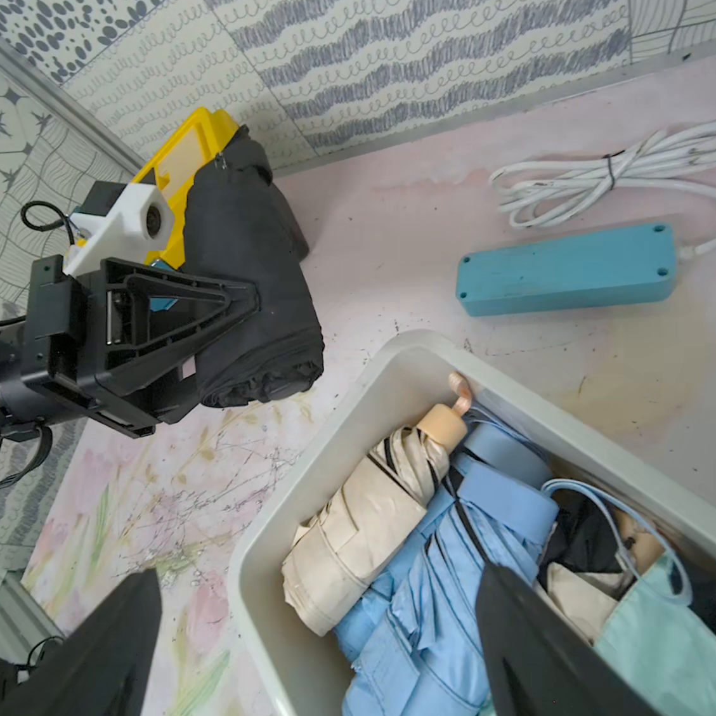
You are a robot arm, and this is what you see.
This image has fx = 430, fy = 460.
From the teal power strip near 612,266 to the white storage box near 401,385 it is 19.5 centimetres.
A gripper closing on the teal power strip needs an opening of about 5.6 centimetres.
Looking through the camera, the white storage box is about 29.7 centimetres away.
